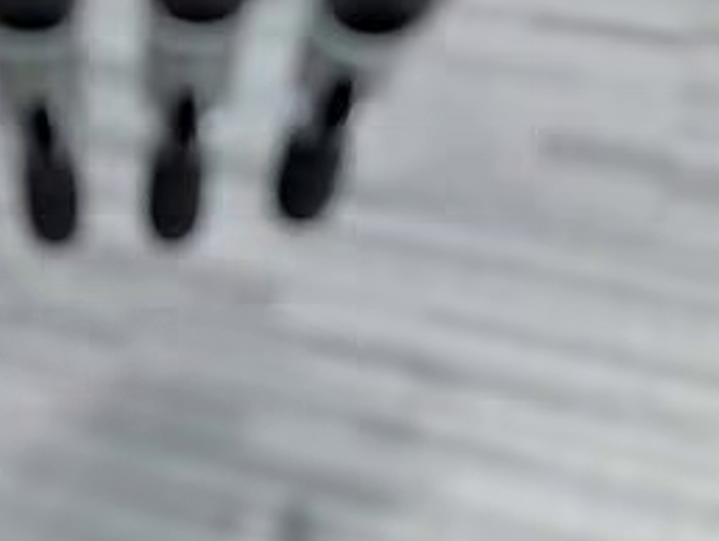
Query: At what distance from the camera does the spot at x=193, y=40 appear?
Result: about 150 mm
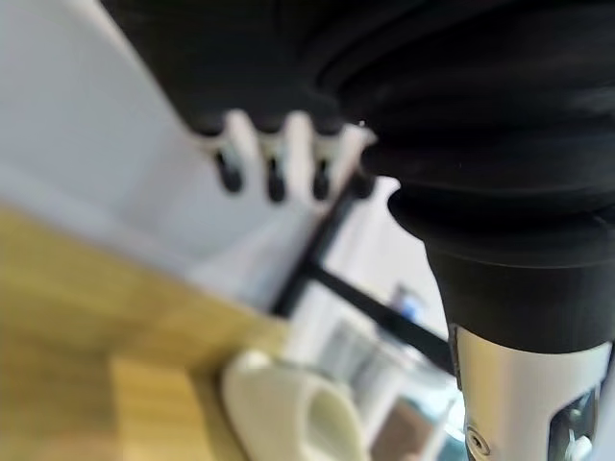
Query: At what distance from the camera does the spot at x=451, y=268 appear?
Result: about 99 mm
